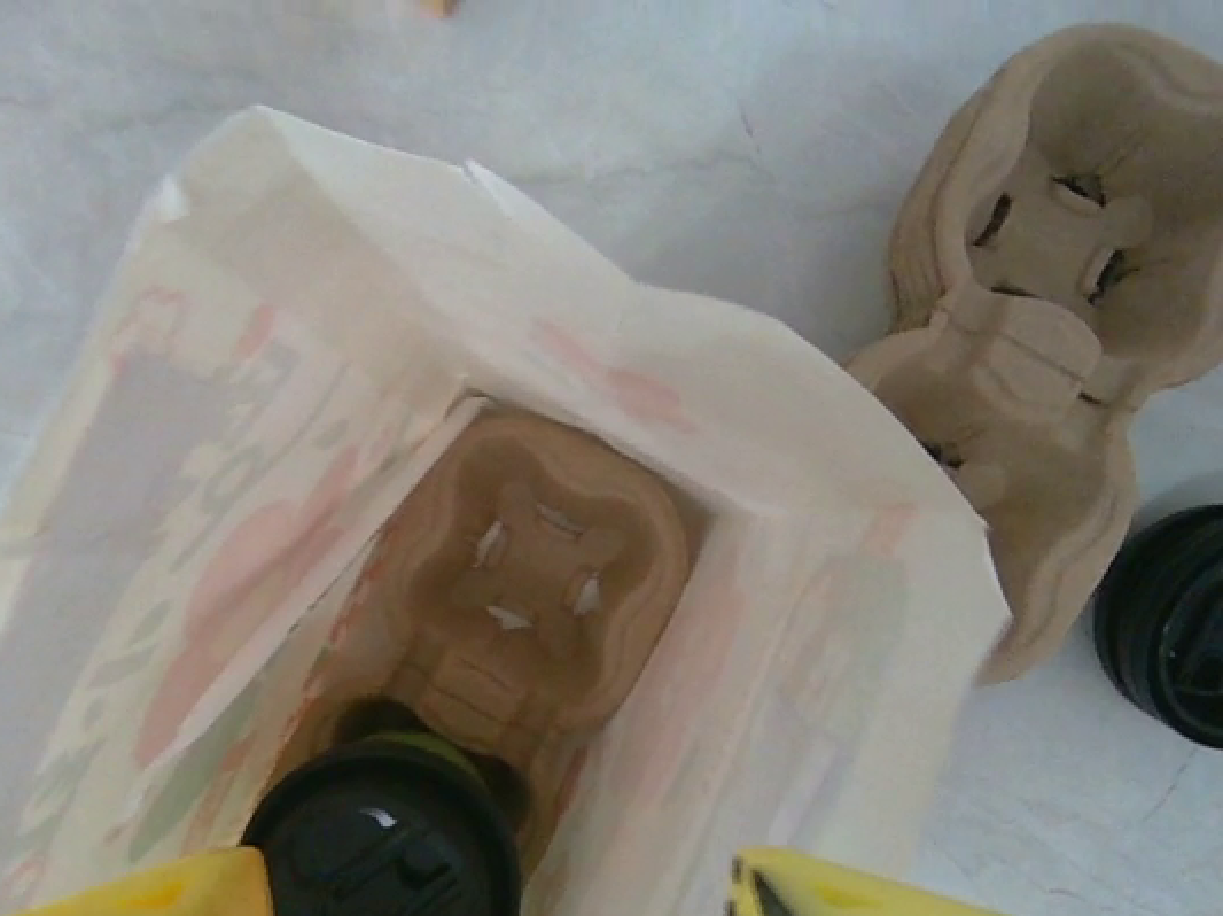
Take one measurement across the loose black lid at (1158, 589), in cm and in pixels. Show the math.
Real size ≈ 7.6 cm
Opposite edges: (1158, 519), (1158, 719)
Size in pixels = 719 − 519 = 200 px
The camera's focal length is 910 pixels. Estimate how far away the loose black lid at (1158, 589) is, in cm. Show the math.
Depth = focal length × real size ÷ size in pixels = 910 × 7.6 ÷ 200 = 34.6 cm
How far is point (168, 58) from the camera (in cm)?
38.3
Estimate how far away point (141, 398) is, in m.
0.142
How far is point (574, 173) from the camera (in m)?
0.377
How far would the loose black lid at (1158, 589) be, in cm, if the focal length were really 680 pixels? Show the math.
Depth = focal length × real size ÷ size in pixels = 680 × 7.6 ÷ 200 = 25.8 cm
